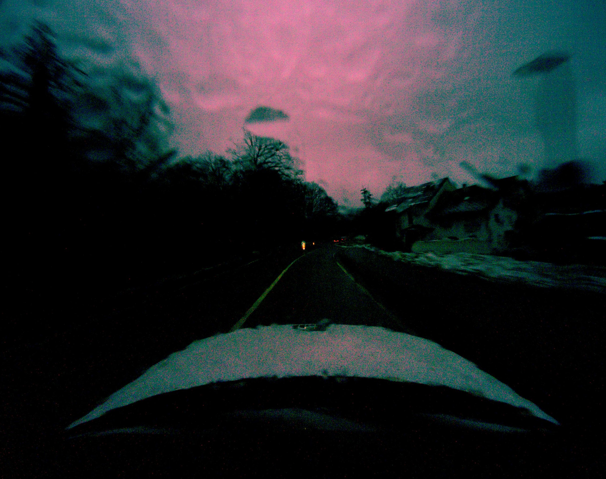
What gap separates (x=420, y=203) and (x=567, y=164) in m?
32.1

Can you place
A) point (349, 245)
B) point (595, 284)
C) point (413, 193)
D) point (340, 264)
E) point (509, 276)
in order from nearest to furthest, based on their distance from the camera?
1. point (595, 284)
2. point (509, 276)
3. point (340, 264)
4. point (413, 193)
5. point (349, 245)

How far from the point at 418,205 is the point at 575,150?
32.4 metres

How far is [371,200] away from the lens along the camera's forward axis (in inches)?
2329

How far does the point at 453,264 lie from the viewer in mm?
10494

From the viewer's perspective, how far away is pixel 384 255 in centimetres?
1656

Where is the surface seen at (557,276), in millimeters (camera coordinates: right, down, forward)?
(7020, 1069, 6353)

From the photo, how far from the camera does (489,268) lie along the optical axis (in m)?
8.72

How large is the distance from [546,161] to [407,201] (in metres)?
35.2

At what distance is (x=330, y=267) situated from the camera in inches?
465

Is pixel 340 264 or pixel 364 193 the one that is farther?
pixel 364 193

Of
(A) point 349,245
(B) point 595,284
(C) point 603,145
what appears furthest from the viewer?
(A) point 349,245

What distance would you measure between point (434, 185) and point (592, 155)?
1452 inches

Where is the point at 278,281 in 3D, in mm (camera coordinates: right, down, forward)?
(-1092, 1610, 8546)

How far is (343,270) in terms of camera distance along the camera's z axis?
11123 millimetres

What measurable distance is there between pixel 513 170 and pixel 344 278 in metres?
5.58

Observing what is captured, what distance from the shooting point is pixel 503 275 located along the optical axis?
7680mm

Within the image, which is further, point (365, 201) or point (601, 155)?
point (365, 201)

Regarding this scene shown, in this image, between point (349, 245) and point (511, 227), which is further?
point (349, 245)

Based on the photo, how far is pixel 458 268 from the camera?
370 inches

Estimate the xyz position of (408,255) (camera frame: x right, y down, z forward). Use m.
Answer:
(6.94, 1.20, 15.52)

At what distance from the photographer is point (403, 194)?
40818 mm

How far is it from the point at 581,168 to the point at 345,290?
5758 millimetres
